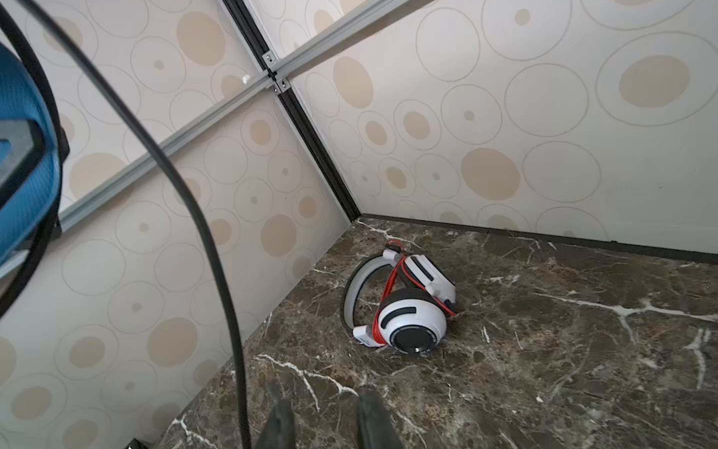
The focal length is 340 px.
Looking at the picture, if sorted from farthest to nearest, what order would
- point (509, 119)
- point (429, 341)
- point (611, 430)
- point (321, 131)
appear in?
point (321, 131)
point (509, 119)
point (429, 341)
point (611, 430)

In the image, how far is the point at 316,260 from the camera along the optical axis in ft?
3.134

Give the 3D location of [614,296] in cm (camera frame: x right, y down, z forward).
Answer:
(32.4, 8.5, 46.6)

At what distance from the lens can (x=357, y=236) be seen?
2.876 ft

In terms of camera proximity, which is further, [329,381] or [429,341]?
[329,381]

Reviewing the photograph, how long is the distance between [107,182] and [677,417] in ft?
2.794

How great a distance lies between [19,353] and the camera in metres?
0.554

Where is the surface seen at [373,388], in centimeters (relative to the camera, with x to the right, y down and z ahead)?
(1.9, 23.4, 52.3)

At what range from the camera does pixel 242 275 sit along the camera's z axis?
81.3 cm

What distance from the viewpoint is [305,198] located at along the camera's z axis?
912 millimetres

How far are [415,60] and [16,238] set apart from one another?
56.0 cm

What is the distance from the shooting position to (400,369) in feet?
1.721

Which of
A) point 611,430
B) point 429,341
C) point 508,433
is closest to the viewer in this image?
point 611,430

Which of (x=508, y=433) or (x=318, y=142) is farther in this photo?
(x=318, y=142)

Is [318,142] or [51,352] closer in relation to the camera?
[51,352]

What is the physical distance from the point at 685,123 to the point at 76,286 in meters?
0.952

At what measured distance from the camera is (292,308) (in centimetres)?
77.6

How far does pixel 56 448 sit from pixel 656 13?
109.4 centimetres

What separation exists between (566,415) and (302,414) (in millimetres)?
363

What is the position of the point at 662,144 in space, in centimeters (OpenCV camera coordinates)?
(36.0, -9.1, 43.8)

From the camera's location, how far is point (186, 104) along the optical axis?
69.8 centimetres

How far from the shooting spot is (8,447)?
1.822ft

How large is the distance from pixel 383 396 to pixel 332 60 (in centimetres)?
58.7
